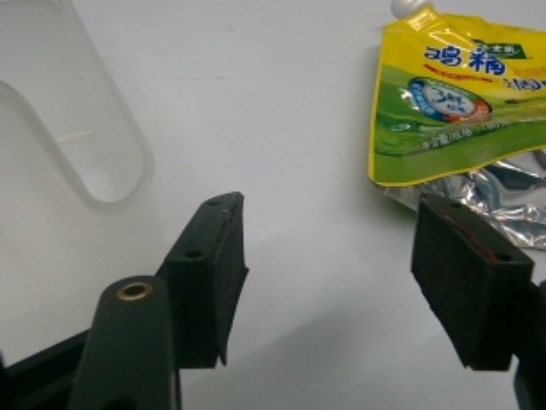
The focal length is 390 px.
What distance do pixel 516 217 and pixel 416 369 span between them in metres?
0.071

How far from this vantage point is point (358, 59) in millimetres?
247

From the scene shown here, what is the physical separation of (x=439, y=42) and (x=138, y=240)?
8.10 inches

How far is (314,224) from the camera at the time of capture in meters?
0.154

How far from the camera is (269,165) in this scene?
0.588 feet

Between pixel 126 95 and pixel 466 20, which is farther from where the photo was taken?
pixel 466 20

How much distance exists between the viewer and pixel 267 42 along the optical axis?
0.872 feet

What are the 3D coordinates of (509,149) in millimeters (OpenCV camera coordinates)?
(80, -19, 127)

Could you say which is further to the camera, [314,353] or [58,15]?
[58,15]

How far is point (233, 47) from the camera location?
0.261 meters

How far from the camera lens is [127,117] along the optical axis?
20.8 cm

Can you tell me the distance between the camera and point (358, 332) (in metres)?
0.123

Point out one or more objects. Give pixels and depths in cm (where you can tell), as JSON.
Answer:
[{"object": "pouch", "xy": [503, 102], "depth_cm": 18.8}, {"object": "container", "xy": [27, 102]}]

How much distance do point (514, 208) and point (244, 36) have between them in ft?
0.686

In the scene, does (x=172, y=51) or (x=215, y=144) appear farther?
(x=172, y=51)

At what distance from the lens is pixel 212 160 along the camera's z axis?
0.600 ft

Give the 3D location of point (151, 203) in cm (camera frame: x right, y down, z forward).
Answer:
(-5.1, -0.1, 16.5)

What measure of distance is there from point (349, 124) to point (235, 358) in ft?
0.427
